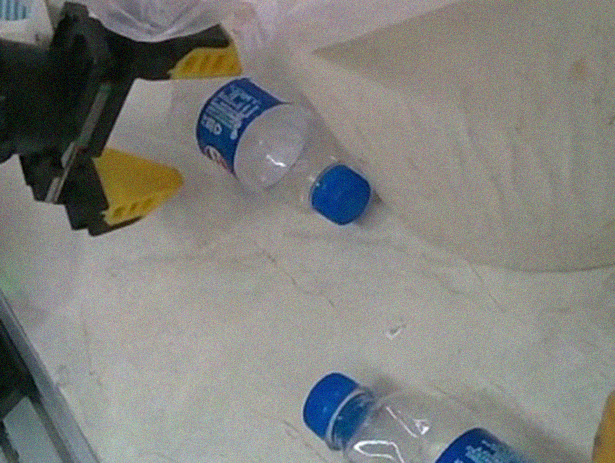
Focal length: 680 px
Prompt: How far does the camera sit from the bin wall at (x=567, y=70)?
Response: 20.9 centimeters

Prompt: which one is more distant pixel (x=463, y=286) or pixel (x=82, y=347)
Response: pixel (x=82, y=347)

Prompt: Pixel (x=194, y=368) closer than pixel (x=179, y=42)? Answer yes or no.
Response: no

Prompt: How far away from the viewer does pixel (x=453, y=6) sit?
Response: 18.6 centimeters

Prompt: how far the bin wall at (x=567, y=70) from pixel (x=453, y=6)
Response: 4.7 centimeters

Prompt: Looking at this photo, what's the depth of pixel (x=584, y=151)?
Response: 24.8 centimeters

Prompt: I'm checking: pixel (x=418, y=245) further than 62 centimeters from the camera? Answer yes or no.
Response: no

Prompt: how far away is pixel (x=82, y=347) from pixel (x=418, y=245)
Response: 22.0 centimeters

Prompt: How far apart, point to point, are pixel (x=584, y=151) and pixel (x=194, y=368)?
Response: 24.0 centimeters

